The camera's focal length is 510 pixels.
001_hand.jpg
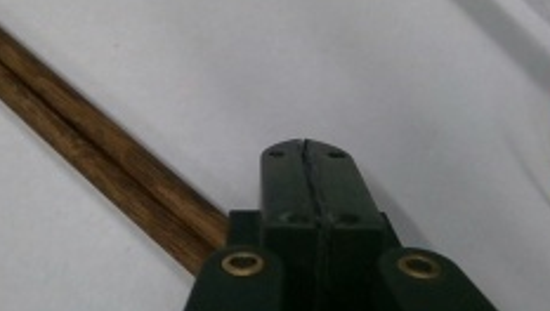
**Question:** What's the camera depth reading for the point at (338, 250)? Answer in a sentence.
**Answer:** I'd estimate 7.4 centimeters.

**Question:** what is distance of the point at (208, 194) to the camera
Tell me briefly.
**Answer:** 11.3 centimeters.

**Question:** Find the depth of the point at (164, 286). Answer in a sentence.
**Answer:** It's about 10.6 centimeters away.

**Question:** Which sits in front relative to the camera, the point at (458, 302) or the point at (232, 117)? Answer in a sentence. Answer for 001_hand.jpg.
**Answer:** The point at (458, 302) sits closer.

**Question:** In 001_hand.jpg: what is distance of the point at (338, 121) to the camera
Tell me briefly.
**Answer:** Looks like 12.0 centimeters.

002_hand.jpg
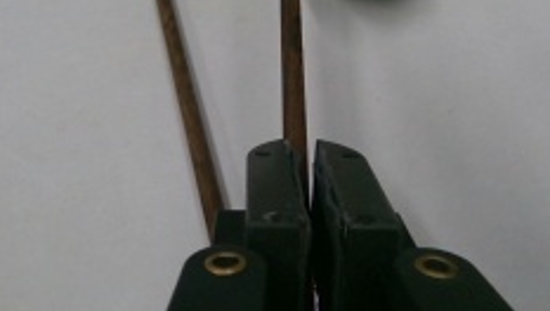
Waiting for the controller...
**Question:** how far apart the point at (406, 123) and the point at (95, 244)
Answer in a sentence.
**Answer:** That's roughly 9.5 centimeters.

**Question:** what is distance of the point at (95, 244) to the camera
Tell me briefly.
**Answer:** Somewhere near 14.1 centimeters.

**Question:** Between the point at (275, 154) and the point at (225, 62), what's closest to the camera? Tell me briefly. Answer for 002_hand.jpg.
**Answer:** Going with the point at (275, 154).

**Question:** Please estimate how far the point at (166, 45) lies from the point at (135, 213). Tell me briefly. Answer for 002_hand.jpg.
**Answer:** Approximately 5.8 centimeters.

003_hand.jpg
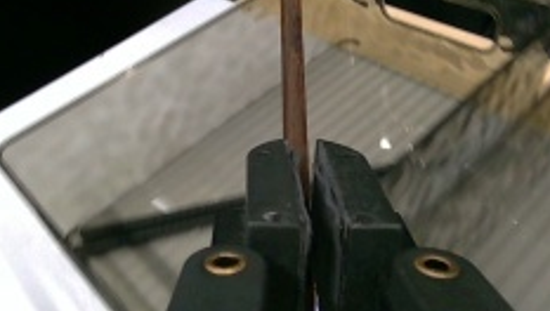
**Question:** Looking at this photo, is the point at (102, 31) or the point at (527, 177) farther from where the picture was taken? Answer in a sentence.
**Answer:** The point at (102, 31), it's more distant.

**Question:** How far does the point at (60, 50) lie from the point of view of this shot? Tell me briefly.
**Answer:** Around 74.6 centimeters.

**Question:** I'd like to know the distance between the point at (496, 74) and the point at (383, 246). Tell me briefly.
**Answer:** approx 18.8 centimeters

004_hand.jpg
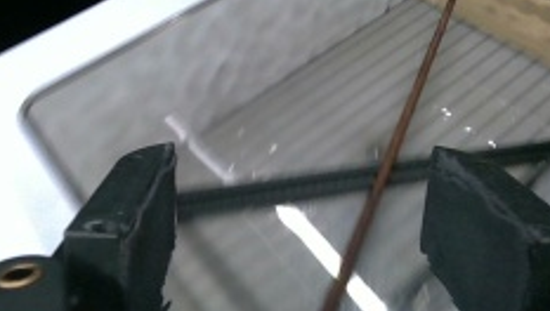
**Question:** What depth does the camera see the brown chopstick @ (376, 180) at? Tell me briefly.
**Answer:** Roughly 25.2 centimeters.

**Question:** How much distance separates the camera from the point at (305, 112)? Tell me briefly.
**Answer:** Depth: 28.4 centimeters.

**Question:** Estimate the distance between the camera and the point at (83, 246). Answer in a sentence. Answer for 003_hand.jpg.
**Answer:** The point at (83, 246) sits about 28.3 centimeters away.

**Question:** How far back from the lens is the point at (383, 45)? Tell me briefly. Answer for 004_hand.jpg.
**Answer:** 31.1 centimeters, roughly.

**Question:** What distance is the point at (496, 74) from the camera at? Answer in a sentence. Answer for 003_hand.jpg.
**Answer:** I'd say 23.4 centimeters.

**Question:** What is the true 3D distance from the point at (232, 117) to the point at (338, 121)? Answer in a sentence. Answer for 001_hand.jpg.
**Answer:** My estimate is 2.5 centimeters.

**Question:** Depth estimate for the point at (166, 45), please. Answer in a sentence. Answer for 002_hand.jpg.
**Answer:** I'd say 16.8 centimeters.

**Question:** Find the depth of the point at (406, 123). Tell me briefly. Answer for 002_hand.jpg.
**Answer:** 15.1 centimeters from the camera.

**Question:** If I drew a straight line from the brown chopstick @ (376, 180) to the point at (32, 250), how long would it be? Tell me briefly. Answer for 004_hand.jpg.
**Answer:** Estimated: 17.3 centimeters.

